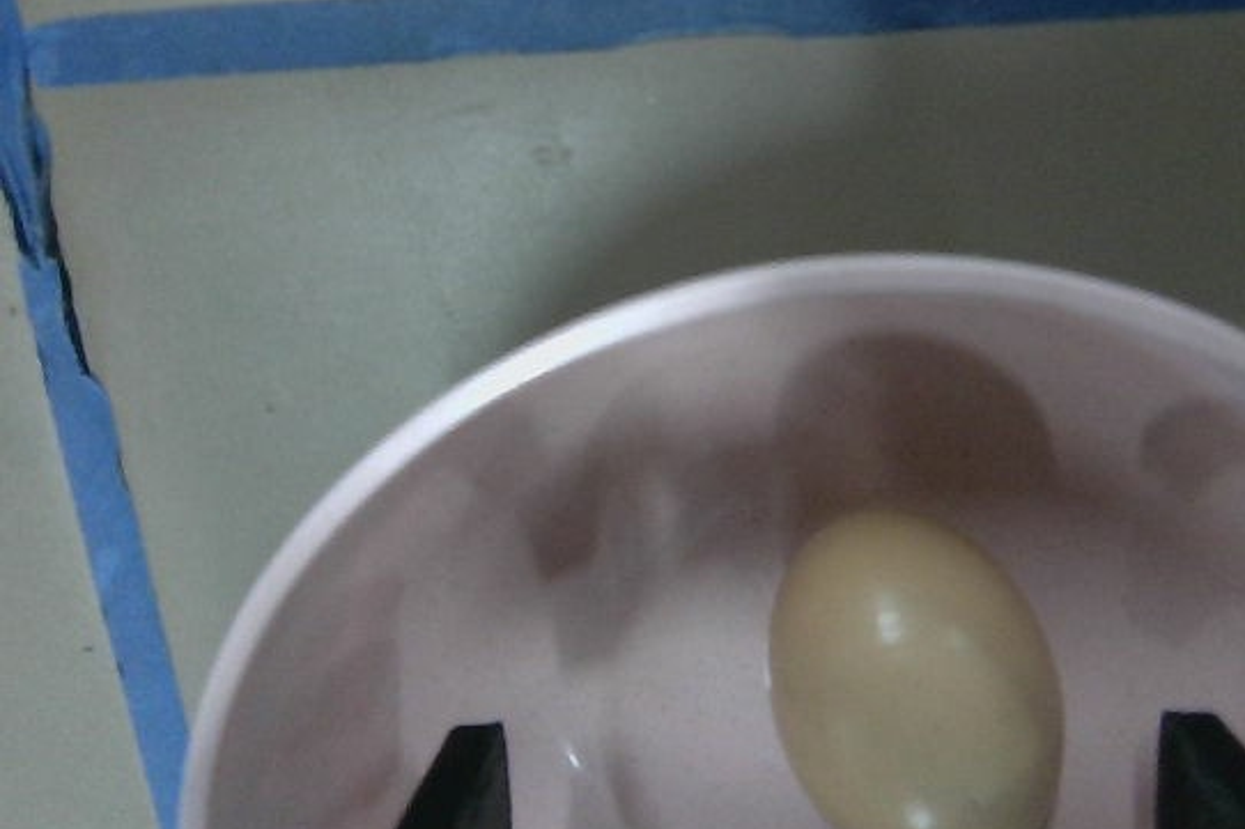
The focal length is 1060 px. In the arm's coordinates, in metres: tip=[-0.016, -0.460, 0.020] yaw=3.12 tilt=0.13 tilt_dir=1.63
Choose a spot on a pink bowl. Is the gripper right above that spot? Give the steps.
Pink bowl: at (547, 559)
Where the gripper would land: (823, 748)
Offset right in the picture ≈ -0.042 m
Offset up in the picture ≈ 0.026 m
Picture right, in the arm's axes = (cos(yaw), sin(yaw)) = (cos(3.12), sin(3.12)) = (-1.000, 0.022)
Picture up, in the arm's axes = (-sin(yaw), cos(yaw)) = (-0.022, -1.000)
Move = offset right * picture right + offset up * picture up = -0.042 * (-1.000, 0.022) + 0.026 * (-0.022, -1.000) = (0.041, -0.027) m
Goal = tip + move = (-0.016, -0.460) + (0.041, -0.027) = (0.025, -0.487) m
Length of the move = sqrt(0.041^2 + (-0.027)^2) = 0.049 m
Lined up (within 0.02 m)? 0.049 >= 0.02, so no
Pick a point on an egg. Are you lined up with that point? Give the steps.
Egg: at (915, 690)
Where the gripper would land: (823, 748)
Offset right in the picture ≈ 0.012 m
Offset up in the picture ≈ 0.012 m
Picture right, in the arm's axes = (cos(yaw), sin(yaw)) = (cos(3.12), sin(3.12)) = (-1.000, 0.022)
Picture up, in the arm's axes = (-sin(yaw), cos(yaw)) = (-0.022, -1.000)
Move = offset right * picture right + offset up * picture up = 0.012 * (-1.000, 0.022) + 0.012 * (-0.022, -1.000) = (-0.012, -0.012) m
Goal = tip + move = (-0.016, -0.460) + (-0.012, -0.012) = (-0.028, -0.472) m
Length of the move = sqrt((-0.012)^2 + (-0.012)^2) = 0.017 m
Lined up (within 0.02 m)? 0.017 < 0.02, so yes
